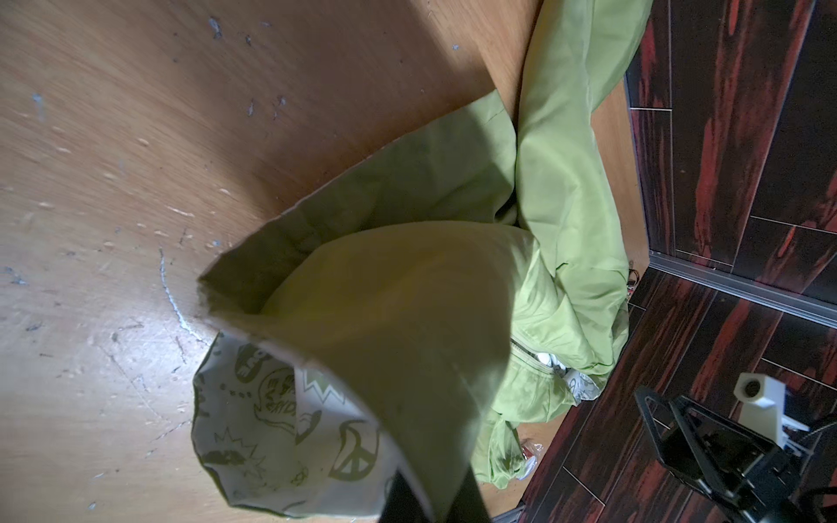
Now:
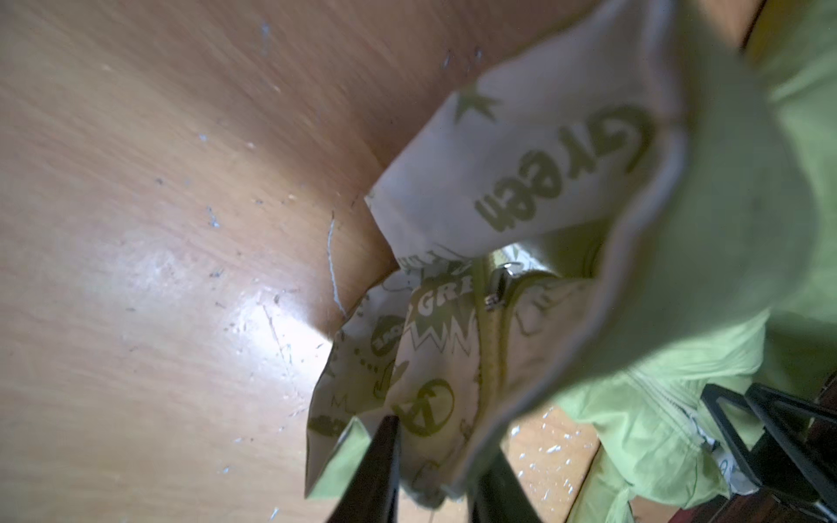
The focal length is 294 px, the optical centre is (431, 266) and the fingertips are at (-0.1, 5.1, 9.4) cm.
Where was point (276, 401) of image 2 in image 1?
[138, 429]
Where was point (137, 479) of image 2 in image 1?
out of view
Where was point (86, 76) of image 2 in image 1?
out of view
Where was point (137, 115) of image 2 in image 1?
out of view
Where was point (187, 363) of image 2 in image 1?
[17, 417]
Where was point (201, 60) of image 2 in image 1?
out of view
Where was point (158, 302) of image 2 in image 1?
out of view
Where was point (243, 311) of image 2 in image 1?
[76, 356]
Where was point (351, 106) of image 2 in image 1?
[157, 157]
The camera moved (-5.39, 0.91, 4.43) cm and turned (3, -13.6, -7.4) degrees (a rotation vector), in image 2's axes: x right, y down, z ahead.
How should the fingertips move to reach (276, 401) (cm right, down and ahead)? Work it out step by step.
In image 1: (138, 429)
Lens distortion: small
Without the rotation = (138, 429) rotated by (-3, 13.6, 7.4) degrees = (232, 389)
Disparity in x = 232 − 276 = -44 px
Pixels from centre = 232 − 431 = -199 px
Depth = (focal length × move right − pixels from centre × move ahead) / disparity = (294 × (-5.39) − (-199) × 4.43) / (-44) = (-1584.66 − (-881.57)) / (-44) = -703.09 / (-44) = 16.0 cm
Right of the camera ≈ -8.6 cm
Down from the camera ≈ 6.8 cm
Offset = (right, down, depth) − fingertips = (-8.6, 6.8, 16.0) − (-0.1, 5.1, 9.4) = (-8.5, 1.7, 6.6) cm
Between the fingers? no
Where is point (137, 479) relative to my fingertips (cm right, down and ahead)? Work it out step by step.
In image 1: out of view, so can't triangulate
Depth ≈ 14.7 cm
Right of the camera ≈ -14.9 cm
Down from the camera ≈ 9.9 cm
Offset = (right, down, depth) − fingertips = (-14.9, 9.9, 14.7) − (-0.1, 5.1, 9.4) = (-14.8, 4.8, 5.3) cm
Between the fingers? no
